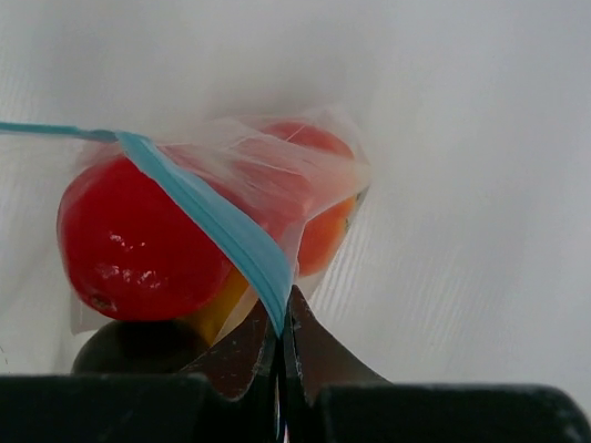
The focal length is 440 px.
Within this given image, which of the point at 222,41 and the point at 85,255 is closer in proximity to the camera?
the point at 85,255

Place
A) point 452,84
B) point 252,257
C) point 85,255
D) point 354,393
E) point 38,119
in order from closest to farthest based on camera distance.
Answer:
1. point 354,393
2. point 252,257
3. point 85,255
4. point 38,119
5. point 452,84

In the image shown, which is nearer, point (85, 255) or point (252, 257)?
point (252, 257)

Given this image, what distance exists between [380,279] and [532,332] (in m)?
0.134

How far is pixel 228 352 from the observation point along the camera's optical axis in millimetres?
88

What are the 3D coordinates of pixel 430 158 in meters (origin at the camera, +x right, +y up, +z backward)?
(0.094, 0.043, -0.302)

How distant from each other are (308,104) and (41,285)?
20.4 centimetres

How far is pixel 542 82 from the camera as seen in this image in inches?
12.22

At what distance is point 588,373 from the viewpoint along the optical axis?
0.345 meters

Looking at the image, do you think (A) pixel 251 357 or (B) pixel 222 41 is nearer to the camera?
(A) pixel 251 357

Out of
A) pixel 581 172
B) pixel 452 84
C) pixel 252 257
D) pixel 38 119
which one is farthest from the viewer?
pixel 581 172

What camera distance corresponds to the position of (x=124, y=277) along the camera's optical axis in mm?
163

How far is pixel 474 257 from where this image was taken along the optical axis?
1.036ft

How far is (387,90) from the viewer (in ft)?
0.957

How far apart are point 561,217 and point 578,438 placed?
1.127ft

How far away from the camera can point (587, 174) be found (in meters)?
0.324

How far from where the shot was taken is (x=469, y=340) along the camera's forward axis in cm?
32.3

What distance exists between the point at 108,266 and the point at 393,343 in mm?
219

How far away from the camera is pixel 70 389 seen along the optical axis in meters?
0.033

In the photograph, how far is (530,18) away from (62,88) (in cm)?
31.1

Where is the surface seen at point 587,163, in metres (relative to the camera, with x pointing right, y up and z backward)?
(0.217, 0.043, -0.323)

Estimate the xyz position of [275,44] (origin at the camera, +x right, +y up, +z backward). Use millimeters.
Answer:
(-13, 111, -276)

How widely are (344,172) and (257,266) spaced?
164mm
